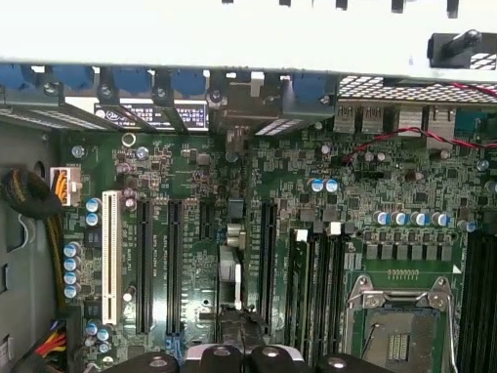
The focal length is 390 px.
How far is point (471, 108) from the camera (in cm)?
23.0
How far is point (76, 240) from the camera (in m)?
0.25
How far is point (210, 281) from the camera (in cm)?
26.0
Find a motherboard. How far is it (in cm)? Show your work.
Location: (311, 232)
Opposite edges: (65, 240), (470, 258)
Size in the image = √((470 − 65)² + (258 − 240)²) = 405 px
Physical size ≈ 27.5 cm
Distance = focal length × physical size / size in the image = 390 × 27.5 / 405 = 26.5 cm
